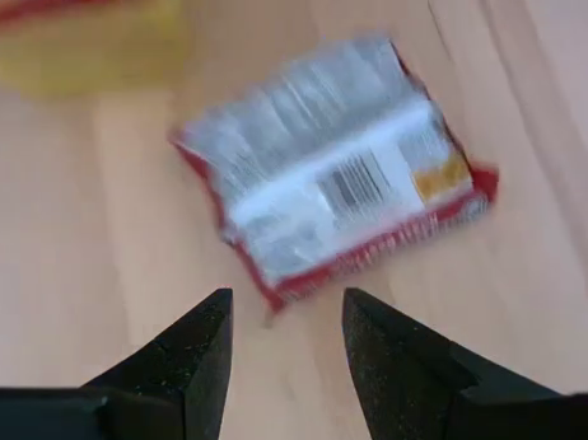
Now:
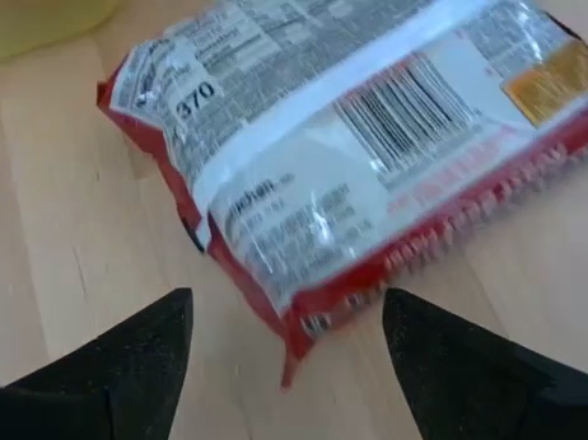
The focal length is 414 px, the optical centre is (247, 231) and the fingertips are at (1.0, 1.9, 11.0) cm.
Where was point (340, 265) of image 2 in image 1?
[305, 266]
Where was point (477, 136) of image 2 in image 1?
[391, 204]
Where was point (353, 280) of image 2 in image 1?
[311, 275]
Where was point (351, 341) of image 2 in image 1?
[308, 308]
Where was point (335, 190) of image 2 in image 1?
[307, 224]
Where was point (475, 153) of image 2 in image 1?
[388, 213]
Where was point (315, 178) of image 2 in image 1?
[297, 215]
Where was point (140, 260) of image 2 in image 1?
[186, 241]
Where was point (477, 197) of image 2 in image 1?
[385, 239]
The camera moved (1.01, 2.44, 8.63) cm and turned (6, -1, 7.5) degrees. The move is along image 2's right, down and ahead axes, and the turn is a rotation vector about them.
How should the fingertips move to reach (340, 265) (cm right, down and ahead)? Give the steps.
Match in image 1: (305, 266)
Lens distortion: small
Without the rotation = (305, 266) rotated by (-6, 1, -7.5) degrees = (320, 302)
Parallax in y = 302 - 265 = 37 px
Pixels from centre = 302 - 231 = 71 px
Depth = (focal length × move down - pixels from centre × move ahead) / parallax = (414 × 2.44 - 71 × 8.63) / 37 = (1010.16 - 612.73) / 37 = 397.43 / 37 = 10.7 cm
Right of the camera = (x - centre x) × depth / focal length = (340 - 247) × 10.7 / 414 = 2.4 cm
Down from the camera = (y - centre y) × depth / focal length = (265 - 231) × 10.7 / 414 = 0.9 cm
Offset = (right, down, depth) - fingertips = (2.4, 0.9, 10.7) - (1.0, 1.9, 11.0) = (1.4, -1.0, -0.3) cm
Would closing now pinch that exact spot? maybe
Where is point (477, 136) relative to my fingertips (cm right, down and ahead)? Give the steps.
Match in image 1: (391, 204)
Lens distortion: small
Without the rotation = (391, 204) rotated by (-6, 1, -7.5) degrees = (397, 228)
Parallax in y = 228 - 136 = 92 px
Pixels from centre = 228 - 231 = -3 px
Depth = (focal length × move down - pixels from centre × move ahead) / parallax = (414 × 2.44 - (-3) × 8.63) / 92 = (1010.16 - (-25.89)) / 92 = 1036.05 / 92 = 11.3 cm
Right of the camera = (x - centre x) × depth / focal length = (477 - 247) × 11.3 / 414 = 6.3 cm
Down from the camera = (y - centre y) × depth / focal length = (136 - 231) × 11.3 / 414 = -2.6 cm
Offset = (right, down, depth) - fingertips = (6.3, -2.6, 11.3) - (1.0, 1.9, 11.0) = (5.3, -4.5, 0.3) cm
Would closing now pinch that exact spot? no
